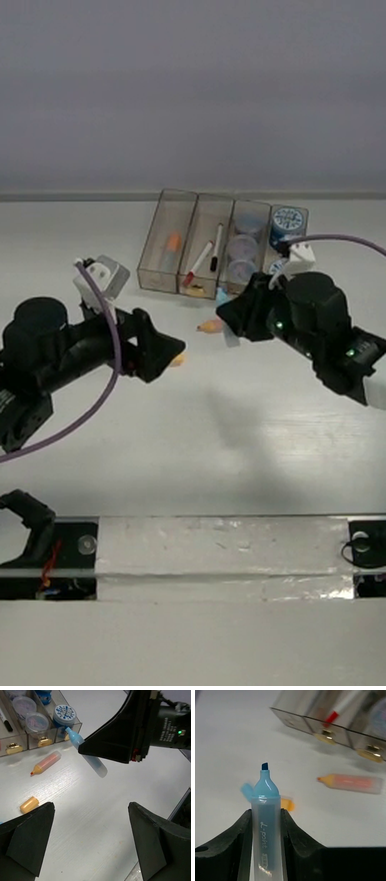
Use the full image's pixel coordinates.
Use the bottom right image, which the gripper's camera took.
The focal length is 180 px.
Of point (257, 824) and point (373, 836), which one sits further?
point (373, 836)

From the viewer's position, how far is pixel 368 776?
29.6 cm

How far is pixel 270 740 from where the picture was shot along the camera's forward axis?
1.358ft

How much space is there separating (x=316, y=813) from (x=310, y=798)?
3.0 cm

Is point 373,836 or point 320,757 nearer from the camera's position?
point 373,836

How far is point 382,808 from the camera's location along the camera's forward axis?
0.926 feet

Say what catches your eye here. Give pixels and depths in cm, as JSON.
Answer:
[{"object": "blue cap", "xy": [246, 790], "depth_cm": 38.5}]

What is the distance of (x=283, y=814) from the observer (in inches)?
5.02

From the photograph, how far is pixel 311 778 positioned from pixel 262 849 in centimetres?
22.2

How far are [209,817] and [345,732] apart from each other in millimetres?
358

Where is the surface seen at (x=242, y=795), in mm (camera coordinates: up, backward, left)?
(-22, -406, 108)

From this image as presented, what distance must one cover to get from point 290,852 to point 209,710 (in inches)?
24.01

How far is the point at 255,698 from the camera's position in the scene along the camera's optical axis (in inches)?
18.67

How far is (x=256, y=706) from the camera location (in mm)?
465

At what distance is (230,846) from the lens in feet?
0.24

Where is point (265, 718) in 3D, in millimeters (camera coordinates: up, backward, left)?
(161, -438, 60)

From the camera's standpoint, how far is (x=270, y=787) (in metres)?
0.14

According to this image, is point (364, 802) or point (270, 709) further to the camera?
point (270, 709)
